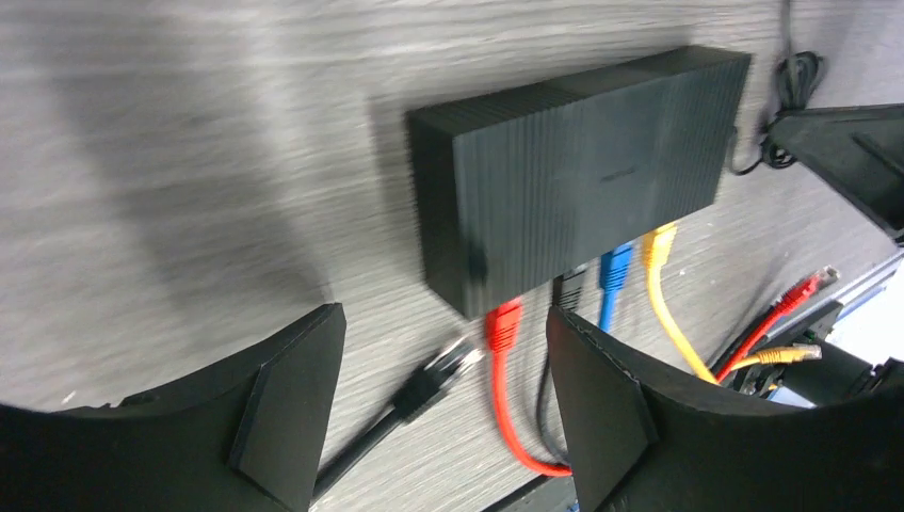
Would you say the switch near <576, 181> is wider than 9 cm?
No.
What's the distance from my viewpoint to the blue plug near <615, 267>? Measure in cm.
21.4 cm.
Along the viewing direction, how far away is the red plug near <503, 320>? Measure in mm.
196 mm.
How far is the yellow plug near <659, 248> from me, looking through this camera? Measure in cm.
22.5 cm.
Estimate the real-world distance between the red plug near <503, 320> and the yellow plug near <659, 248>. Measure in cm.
9.0 cm.
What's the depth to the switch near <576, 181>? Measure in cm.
15.4 cm.
